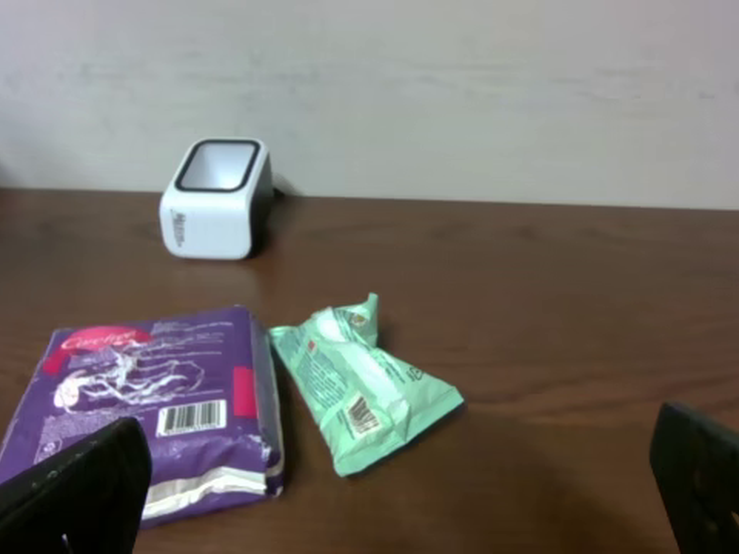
**Question:** Side offset from my fingertips to the purple pack?
A. 115 millimetres to the right
B. 115 millimetres to the left
**Answer:** B

**Question:** Compute the distance between the fingertips and the green packet.
A. 19 millimetres
B. 41 millimetres
C. 194 millimetres
D. 89 millimetres
**Answer:** C

**Question:** Question for the scene: gripper goes 52 millimetres ahead in its facing direction — is the white label seen at [190, 417] still beyond it?
A. Yes
B. No
**Answer:** A

**Question:** would 60 millimetres of forward travel leave the gripper short of the purple pack
A. Yes
B. No
**Answer:** A

